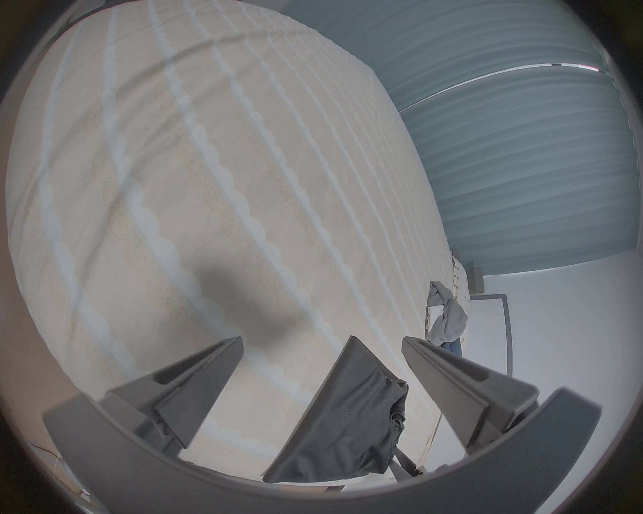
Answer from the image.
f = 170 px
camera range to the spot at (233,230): 5.7 in.
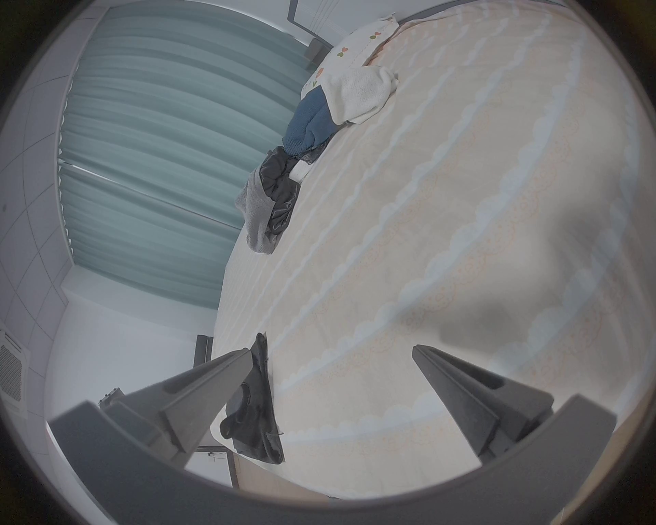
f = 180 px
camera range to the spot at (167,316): 75.6 in.
